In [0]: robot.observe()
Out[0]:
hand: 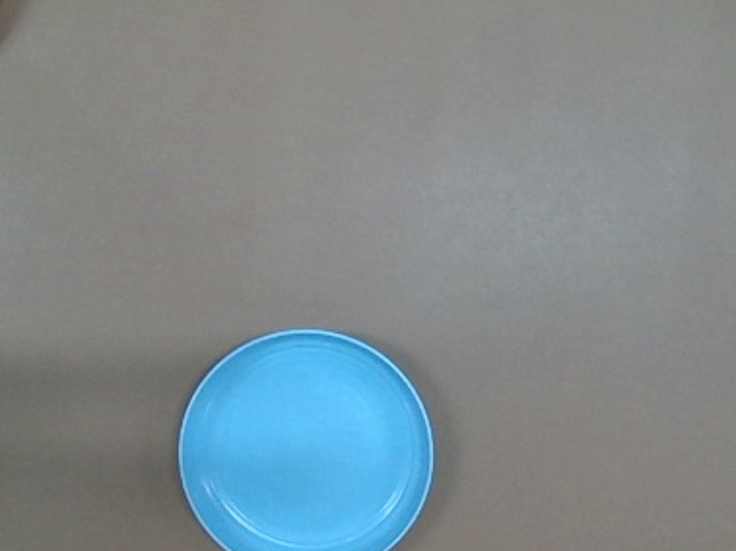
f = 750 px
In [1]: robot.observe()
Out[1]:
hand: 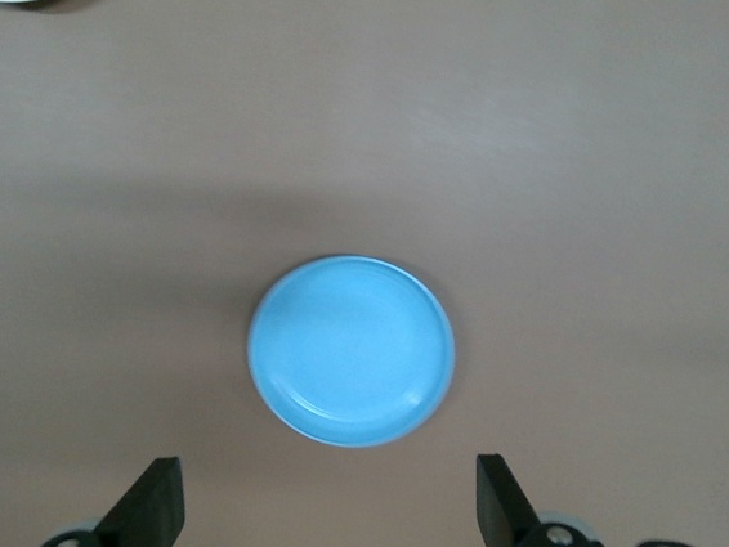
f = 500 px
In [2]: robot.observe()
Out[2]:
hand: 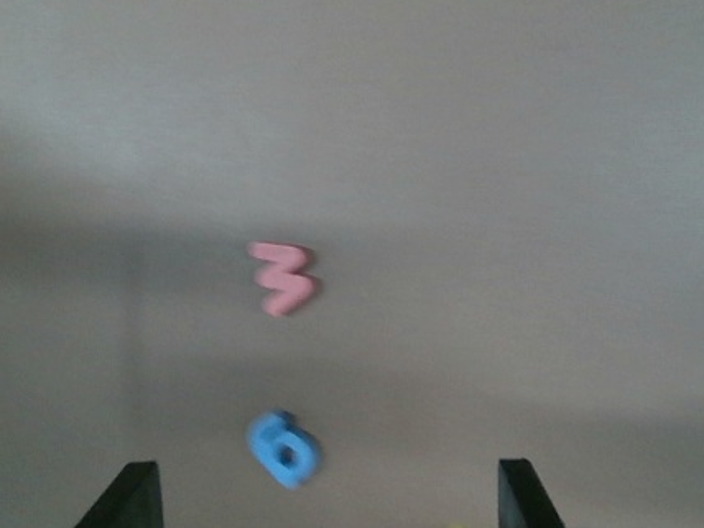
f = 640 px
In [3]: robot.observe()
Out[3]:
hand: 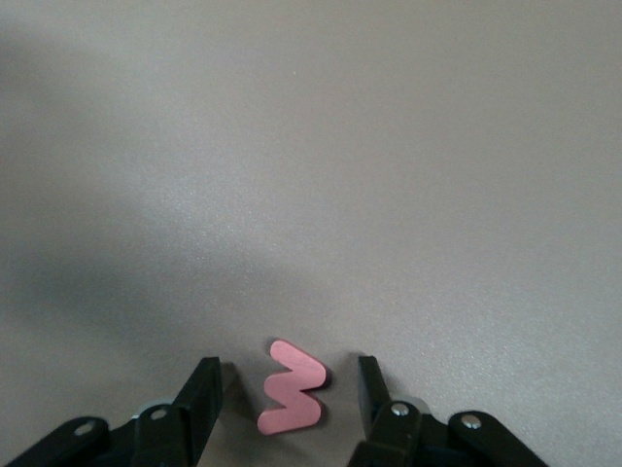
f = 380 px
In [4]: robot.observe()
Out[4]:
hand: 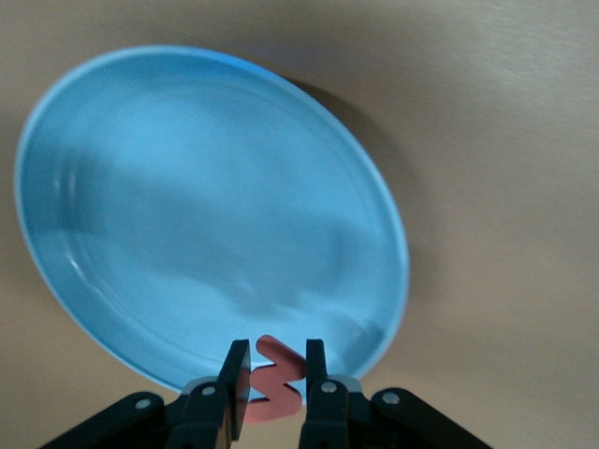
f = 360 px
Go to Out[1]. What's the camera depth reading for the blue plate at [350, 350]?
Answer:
0.504 metres
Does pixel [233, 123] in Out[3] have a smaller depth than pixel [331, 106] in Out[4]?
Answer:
no
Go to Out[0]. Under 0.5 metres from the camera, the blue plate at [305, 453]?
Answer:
no
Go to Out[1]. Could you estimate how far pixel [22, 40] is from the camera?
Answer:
0.456 metres
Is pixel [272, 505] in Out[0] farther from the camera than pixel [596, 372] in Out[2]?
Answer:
yes
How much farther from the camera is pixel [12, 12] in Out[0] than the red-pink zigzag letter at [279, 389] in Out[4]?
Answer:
0.452 metres
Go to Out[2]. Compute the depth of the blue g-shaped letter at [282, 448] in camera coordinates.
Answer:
0.311 metres
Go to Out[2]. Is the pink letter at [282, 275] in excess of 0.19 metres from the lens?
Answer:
yes
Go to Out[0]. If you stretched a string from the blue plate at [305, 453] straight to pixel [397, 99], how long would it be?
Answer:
0.287 metres
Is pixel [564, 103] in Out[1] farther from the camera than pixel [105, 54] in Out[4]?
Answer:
yes
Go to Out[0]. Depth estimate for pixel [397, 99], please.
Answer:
0.597 metres
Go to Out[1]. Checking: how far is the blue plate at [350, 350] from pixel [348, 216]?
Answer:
0.134 metres
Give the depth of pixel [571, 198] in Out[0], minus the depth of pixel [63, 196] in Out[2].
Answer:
0.255 metres
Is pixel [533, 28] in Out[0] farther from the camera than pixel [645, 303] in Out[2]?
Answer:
yes
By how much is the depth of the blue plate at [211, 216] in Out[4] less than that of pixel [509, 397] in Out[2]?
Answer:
0.107 metres
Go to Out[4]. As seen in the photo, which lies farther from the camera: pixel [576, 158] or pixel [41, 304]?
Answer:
pixel [41, 304]
